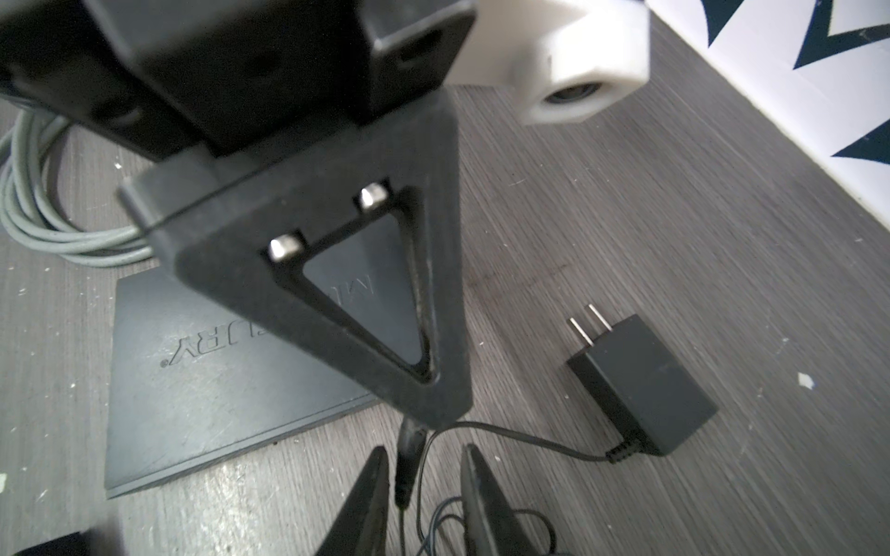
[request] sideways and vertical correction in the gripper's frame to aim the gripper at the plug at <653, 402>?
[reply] The gripper should go 10.3 centimetres to the right and 2.0 centimetres down.
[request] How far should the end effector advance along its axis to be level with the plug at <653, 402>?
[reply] Roughly 3.8 centimetres ahead of the tips.
